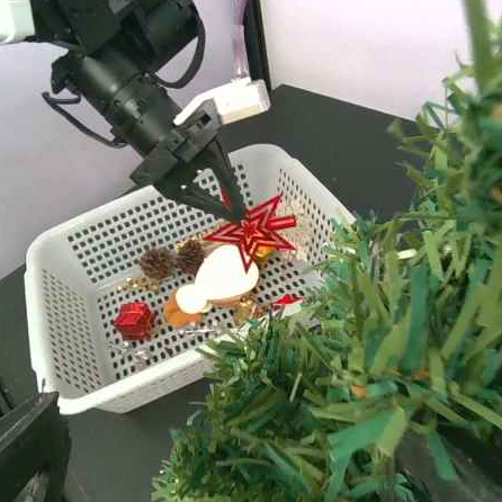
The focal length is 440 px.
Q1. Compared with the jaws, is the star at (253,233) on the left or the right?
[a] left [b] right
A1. [b] right

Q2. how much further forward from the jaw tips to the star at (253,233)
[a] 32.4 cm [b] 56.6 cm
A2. [a] 32.4 cm

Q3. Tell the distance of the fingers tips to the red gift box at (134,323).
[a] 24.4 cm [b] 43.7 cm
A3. [b] 43.7 cm

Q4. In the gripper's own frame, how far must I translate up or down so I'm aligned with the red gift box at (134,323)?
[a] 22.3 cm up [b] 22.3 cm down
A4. [b] 22.3 cm down

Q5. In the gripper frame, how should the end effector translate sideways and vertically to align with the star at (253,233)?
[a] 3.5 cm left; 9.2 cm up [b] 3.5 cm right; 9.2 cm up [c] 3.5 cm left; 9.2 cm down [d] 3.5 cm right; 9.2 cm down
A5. [d] 3.5 cm right; 9.2 cm down

